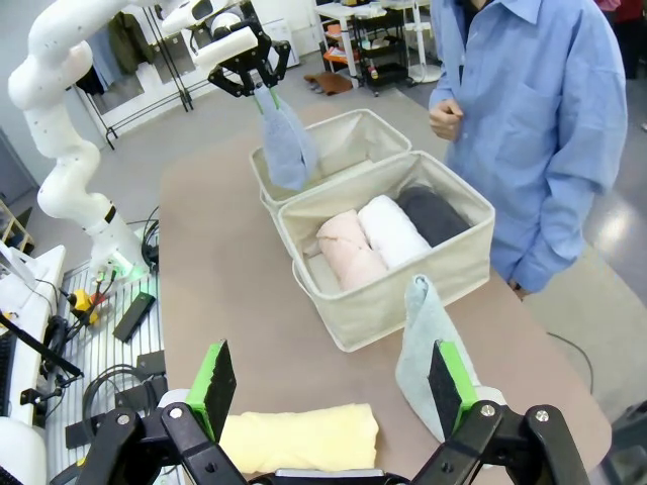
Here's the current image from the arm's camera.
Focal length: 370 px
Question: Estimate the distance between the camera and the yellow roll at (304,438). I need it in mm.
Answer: 405 mm

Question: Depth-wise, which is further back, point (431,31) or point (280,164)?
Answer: point (431,31)

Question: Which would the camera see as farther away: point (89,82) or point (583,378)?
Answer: point (89,82)

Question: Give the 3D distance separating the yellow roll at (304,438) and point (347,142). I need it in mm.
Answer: 622 mm

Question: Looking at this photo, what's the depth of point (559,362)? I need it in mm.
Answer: 449 mm

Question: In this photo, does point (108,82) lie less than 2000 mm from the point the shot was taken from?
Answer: no

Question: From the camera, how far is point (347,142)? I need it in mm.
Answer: 805 mm

